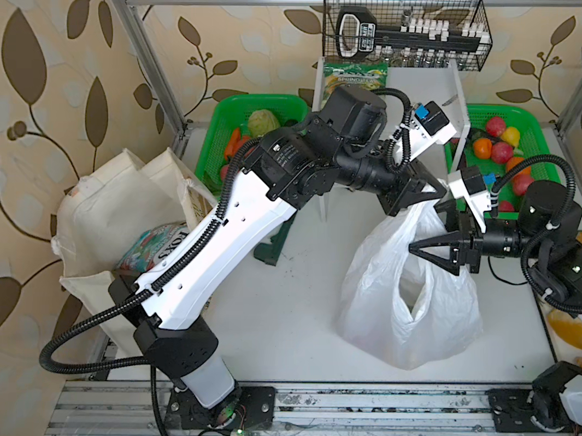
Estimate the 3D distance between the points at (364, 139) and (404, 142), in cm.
5.2
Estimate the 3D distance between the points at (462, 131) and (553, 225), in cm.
27.4
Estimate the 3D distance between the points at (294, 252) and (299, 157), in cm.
58.5
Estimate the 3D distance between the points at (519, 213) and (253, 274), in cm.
62.8
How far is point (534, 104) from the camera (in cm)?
119.6
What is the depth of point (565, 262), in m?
0.54
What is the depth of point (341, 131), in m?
0.45
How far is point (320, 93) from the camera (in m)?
0.81
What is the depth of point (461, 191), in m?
0.56
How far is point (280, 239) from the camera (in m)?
0.97
